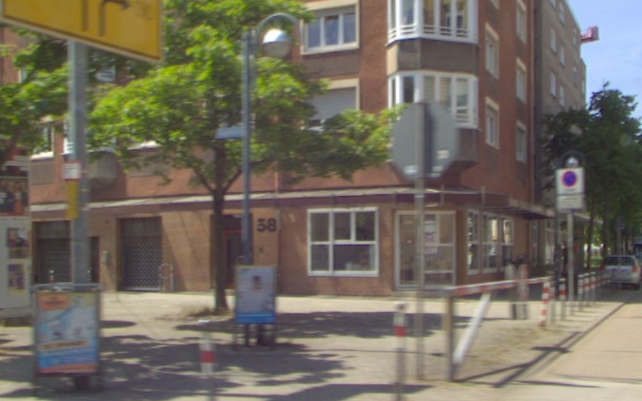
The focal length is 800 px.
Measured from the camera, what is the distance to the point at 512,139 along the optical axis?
34.9 meters

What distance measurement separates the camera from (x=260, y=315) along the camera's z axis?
12226 millimetres

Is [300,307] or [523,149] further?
[523,149]

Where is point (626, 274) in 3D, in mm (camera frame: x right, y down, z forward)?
(12823, 2989, 33571)

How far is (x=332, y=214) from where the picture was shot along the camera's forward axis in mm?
27591

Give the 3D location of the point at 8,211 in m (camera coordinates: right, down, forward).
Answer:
(-6.17, 0.22, 15.89)

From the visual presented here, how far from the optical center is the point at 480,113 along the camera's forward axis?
97.2 ft

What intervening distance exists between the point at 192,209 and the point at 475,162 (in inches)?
417

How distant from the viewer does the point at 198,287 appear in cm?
2973

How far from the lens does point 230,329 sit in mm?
14950

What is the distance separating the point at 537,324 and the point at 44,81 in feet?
35.0

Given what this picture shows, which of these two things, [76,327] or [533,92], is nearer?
[76,327]

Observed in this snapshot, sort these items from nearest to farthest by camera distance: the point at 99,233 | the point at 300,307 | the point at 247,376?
the point at 247,376 → the point at 300,307 → the point at 99,233

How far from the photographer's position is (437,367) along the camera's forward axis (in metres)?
10.4

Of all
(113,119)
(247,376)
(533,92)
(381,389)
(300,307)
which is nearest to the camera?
(381,389)

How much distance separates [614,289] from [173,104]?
21087 mm

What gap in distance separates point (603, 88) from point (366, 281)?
22188 mm

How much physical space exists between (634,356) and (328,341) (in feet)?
15.4

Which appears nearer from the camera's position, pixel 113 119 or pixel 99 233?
pixel 113 119

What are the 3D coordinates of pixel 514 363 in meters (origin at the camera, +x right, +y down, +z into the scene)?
(2.63, 2.14, 10.82)

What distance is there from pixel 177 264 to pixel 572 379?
73.3ft

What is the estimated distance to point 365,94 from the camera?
27242 mm

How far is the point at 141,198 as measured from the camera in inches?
1218
